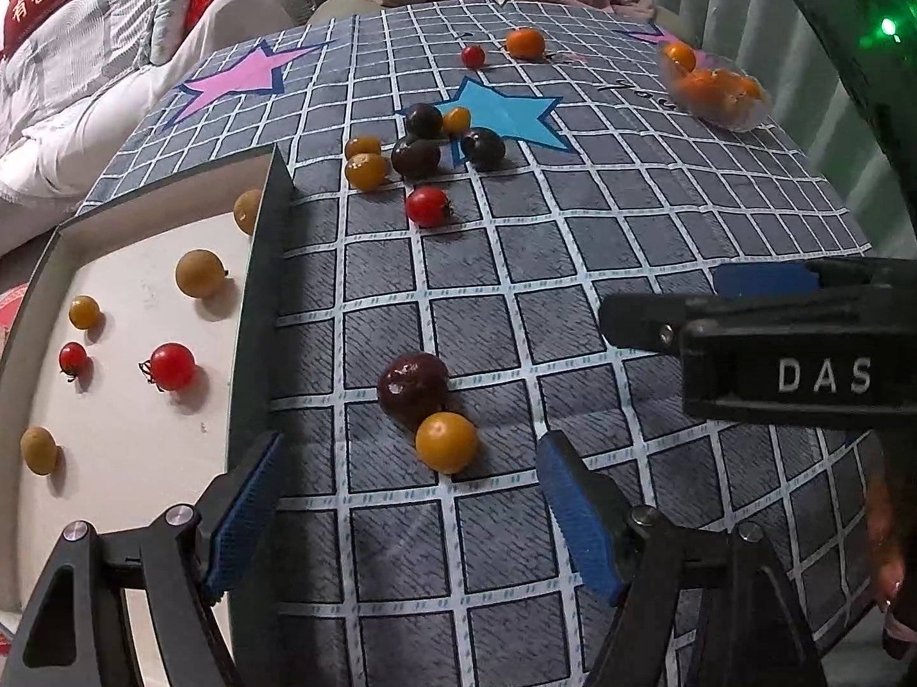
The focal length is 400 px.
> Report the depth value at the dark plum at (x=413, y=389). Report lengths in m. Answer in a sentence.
From the viewpoint of this photo, the dark plum at (x=413, y=389) is 0.137 meters away.
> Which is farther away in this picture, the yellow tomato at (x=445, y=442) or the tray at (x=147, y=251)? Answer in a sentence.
Comparing the tray at (x=147, y=251) and the yellow tomato at (x=445, y=442), the more distant object is the tray.
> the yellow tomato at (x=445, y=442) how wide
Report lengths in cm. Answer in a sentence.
To fit around the yellow tomato at (x=445, y=442), the fingers should spread 2.2 centimeters.
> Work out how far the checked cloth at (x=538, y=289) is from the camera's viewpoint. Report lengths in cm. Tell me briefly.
The depth of the checked cloth at (x=538, y=289) is 17.5 centimeters.
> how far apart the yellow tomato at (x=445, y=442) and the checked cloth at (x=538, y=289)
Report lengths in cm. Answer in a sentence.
distance from the yellow tomato at (x=445, y=442) to the checked cloth at (x=538, y=289) is roughly 8.8 centimeters
